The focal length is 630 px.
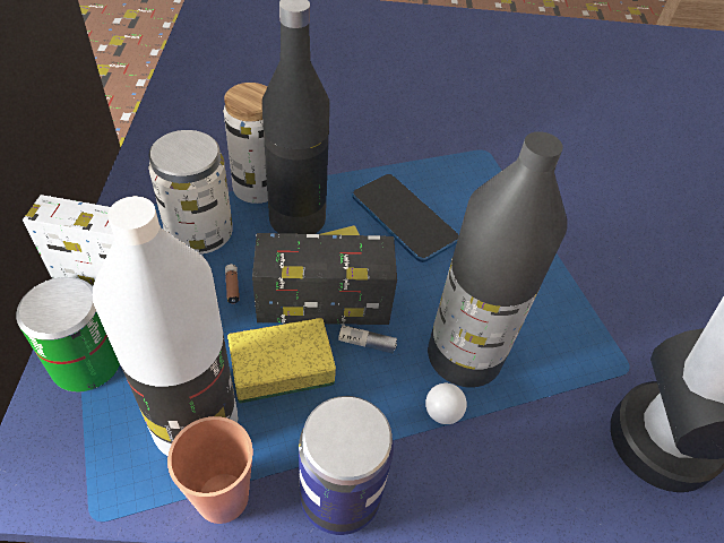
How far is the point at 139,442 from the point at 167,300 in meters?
0.262

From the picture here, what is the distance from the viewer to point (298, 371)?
66.5 centimetres

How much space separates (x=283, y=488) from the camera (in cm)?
62.4

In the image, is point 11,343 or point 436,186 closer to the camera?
point 436,186

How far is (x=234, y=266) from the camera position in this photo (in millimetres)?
776

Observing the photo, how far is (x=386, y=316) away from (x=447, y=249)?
152mm

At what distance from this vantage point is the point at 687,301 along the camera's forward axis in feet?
2.656

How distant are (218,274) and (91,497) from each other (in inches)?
11.37

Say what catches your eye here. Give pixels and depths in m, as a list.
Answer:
- cup (213, 467): 0.609 m
- jar (191, 189): 0.708 m
- battery (368, 338): 0.718 m

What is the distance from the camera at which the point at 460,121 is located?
101.0 cm

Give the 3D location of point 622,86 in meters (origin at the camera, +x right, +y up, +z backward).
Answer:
(0.455, 0.323, -1.104)

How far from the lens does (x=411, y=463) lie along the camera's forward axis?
2.129 ft

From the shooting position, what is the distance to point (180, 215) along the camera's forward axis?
73.8cm

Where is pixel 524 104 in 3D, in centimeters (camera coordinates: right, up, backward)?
(26.9, 27.7, -105.1)

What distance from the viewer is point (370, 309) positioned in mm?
726

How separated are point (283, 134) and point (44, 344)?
0.322 metres

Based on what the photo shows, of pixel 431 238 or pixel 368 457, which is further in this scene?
pixel 431 238

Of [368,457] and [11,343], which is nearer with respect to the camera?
[368,457]
